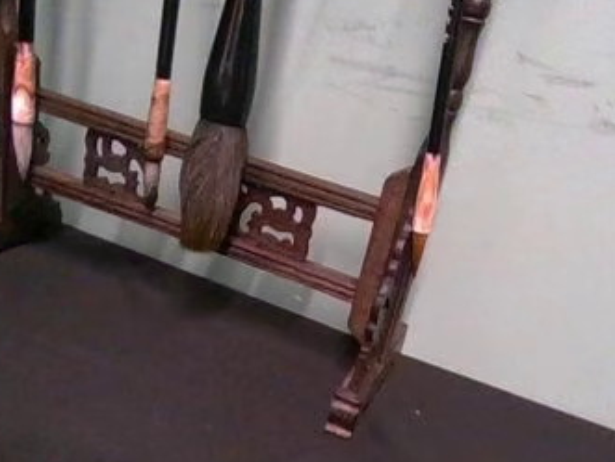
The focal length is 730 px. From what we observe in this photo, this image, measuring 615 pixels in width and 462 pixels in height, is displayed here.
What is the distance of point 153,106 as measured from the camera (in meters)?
0.38

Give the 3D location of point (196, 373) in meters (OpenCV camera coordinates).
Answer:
(-0.058, 0.075, 0.379)

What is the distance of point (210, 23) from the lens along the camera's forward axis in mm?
435

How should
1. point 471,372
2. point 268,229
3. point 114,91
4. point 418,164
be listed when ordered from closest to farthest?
point 418,164 → point 268,229 → point 471,372 → point 114,91

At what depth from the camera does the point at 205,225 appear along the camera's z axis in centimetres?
37.4

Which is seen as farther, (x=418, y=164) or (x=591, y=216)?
(x=591, y=216)

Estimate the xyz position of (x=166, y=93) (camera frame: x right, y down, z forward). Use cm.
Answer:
(-7.2, -6.9, 38.2)

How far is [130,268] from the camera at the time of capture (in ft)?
1.56

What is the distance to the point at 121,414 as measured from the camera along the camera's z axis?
337 millimetres

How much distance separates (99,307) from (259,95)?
15.3 cm

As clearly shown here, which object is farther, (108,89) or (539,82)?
(108,89)

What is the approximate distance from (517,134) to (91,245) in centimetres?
28.4

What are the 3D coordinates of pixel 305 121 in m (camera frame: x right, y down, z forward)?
(-0.001, -0.062, 0.426)

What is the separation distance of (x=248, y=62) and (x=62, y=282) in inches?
7.36

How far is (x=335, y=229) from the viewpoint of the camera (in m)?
0.43

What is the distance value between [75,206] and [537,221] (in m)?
0.31

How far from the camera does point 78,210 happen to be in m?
0.51

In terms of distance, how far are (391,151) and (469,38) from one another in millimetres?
99

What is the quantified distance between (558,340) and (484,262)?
5.9cm

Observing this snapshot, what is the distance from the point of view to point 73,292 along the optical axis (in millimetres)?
434

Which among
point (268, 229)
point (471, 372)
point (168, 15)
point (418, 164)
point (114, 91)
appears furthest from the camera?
point (114, 91)

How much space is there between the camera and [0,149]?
0.43 metres

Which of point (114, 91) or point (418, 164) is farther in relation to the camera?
point (114, 91)
